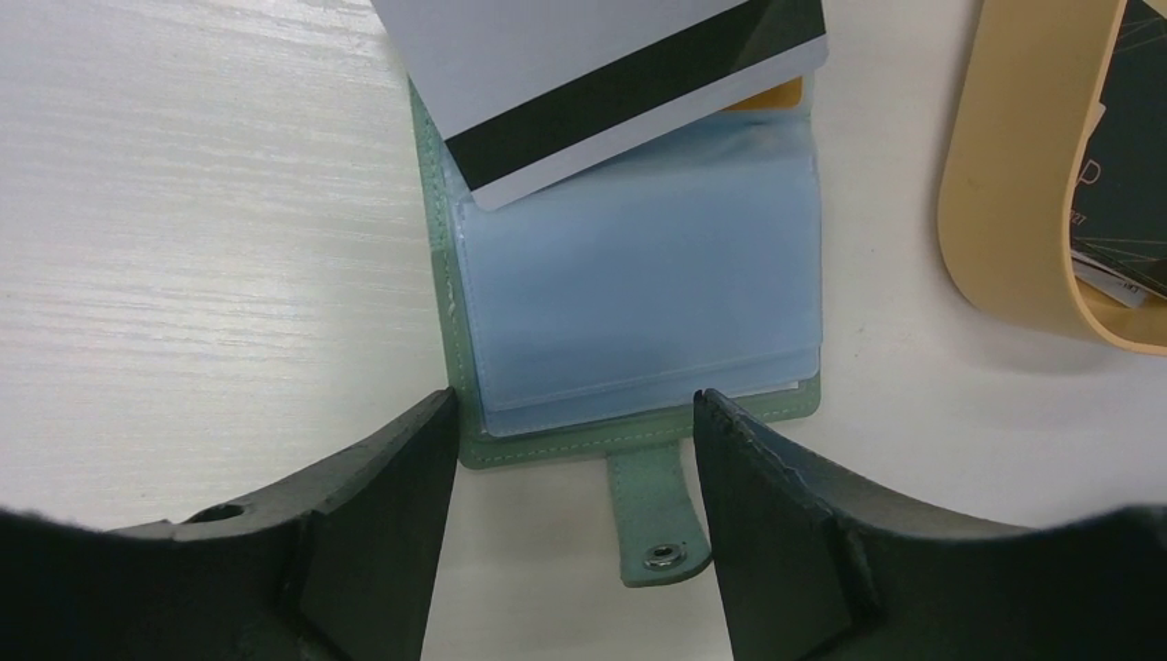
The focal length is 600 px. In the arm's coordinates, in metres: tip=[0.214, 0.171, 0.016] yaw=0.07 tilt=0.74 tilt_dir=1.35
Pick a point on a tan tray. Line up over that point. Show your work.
Tan tray: pixel (1043, 47)
Going straight down, the gripper lands at: (571, 395)
Offset right in the picture ≈ 0.113 m
Offset up in the picture ≈ 0.086 m
Picture right, in the arm's axes = (cos(yaw), sin(yaw)) = (cos(0.07), sin(0.07)) = (0.998, 0.070)
Picture up, in the arm's axes = (-sin(yaw), cos(yaw)) = (-0.070, 0.998)
Move = offset right × picture right + offset up × picture up = 0.113 × (0.998, 0.070) + 0.086 × (-0.070, 0.998) = (0.107, 0.094) m
New position = tip + move = (0.214, 0.171) + (0.107, 0.094) = (0.321, 0.265) m
Distance to move = √(0.107² + 0.094²) = 0.142 m
Already lined up (within 0.02 m)? 0.142 ≥ 0.02, so no
